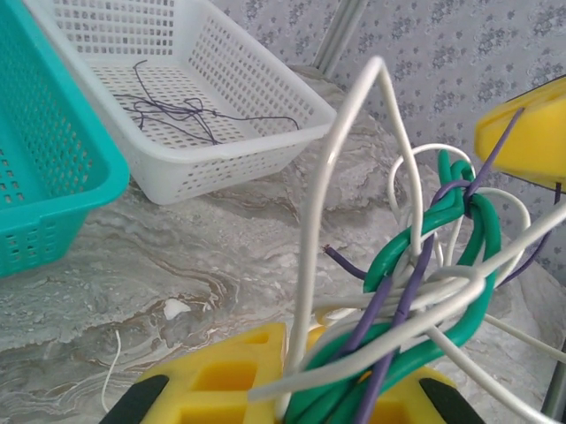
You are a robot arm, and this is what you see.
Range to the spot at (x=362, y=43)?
31.7in.
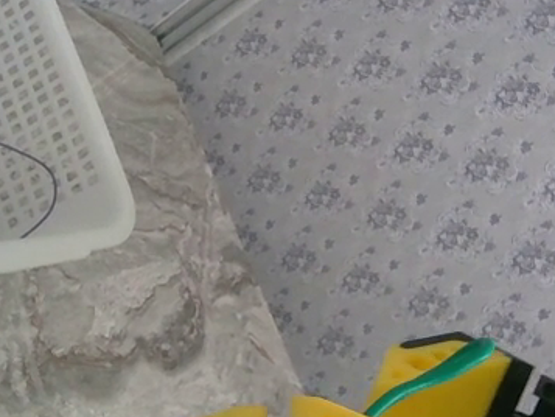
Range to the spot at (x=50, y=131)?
17.0in.
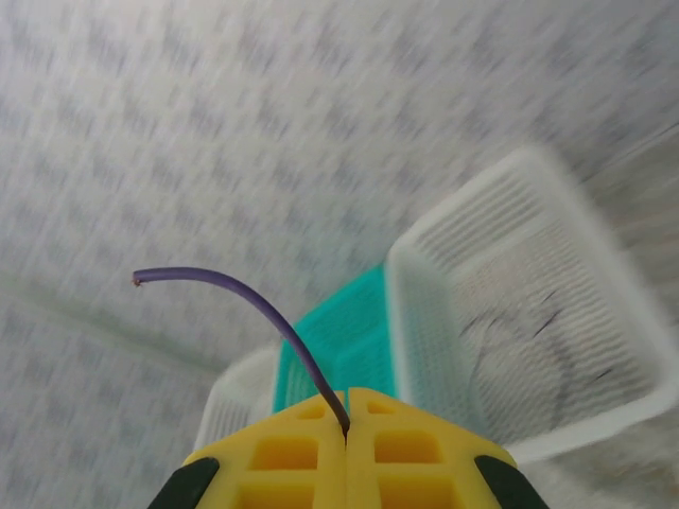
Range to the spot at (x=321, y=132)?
21.3in.
